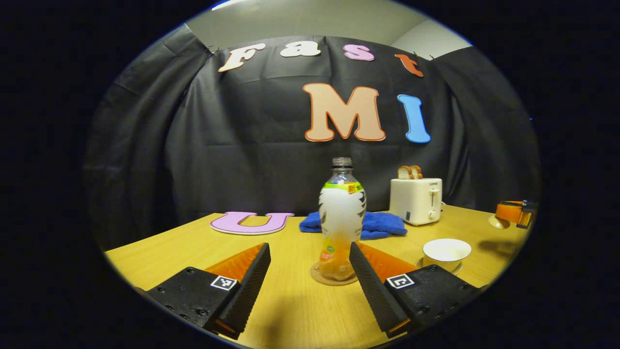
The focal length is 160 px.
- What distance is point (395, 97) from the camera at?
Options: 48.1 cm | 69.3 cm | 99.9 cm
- 69.3 cm
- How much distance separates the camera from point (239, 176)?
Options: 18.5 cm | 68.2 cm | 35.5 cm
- 68.2 cm
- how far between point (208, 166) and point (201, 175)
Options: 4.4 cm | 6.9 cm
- 6.9 cm
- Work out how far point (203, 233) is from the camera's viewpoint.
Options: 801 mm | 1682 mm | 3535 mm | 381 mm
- 381 mm
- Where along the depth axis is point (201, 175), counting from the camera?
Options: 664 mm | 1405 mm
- 664 mm
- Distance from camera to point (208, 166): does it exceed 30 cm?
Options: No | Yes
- Yes
